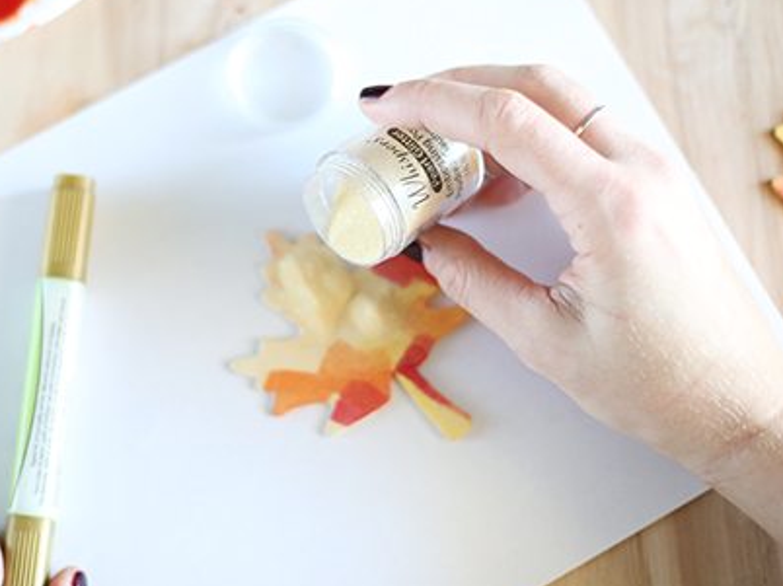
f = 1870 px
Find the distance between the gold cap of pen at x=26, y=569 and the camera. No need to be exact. 552 mm
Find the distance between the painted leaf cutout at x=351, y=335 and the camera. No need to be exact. 572 mm
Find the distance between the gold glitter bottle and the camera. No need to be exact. 515 mm
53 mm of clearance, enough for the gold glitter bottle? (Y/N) Y
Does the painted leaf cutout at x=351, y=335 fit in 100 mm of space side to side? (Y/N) Y
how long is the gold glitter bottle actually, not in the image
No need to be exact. 51 mm
